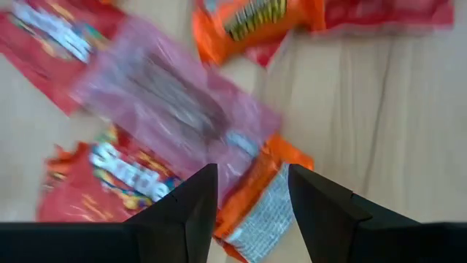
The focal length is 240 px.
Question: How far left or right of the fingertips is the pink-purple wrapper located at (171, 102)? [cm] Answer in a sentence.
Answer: Relative to the jaws, the side-to-side position of the pink-purple wrapper located at (171, 102) is 4.8cm to the left.

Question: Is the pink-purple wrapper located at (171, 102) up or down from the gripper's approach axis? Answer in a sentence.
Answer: In the gripper's frame, pointing straight at the pink-purple wrapper located at (171, 102) requires the gripper to move up.

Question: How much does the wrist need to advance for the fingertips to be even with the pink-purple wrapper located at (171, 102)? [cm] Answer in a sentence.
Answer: In the pointing direction, the distance still to close between the jaws and the pink-purple wrapper located at (171, 102) is 4.0cm.

